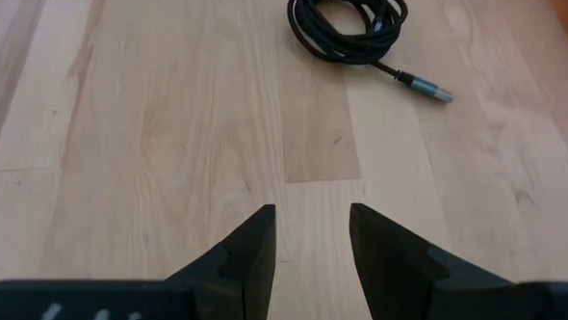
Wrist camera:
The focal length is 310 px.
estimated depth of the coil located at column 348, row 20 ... 248mm.
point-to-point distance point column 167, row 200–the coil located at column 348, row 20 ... 192mm.
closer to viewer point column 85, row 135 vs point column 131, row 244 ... Point column 131, row 244.
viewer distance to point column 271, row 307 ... 161mm.
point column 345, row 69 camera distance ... 227mm.
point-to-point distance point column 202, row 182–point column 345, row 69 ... 129mm.
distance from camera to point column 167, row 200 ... 183mm.
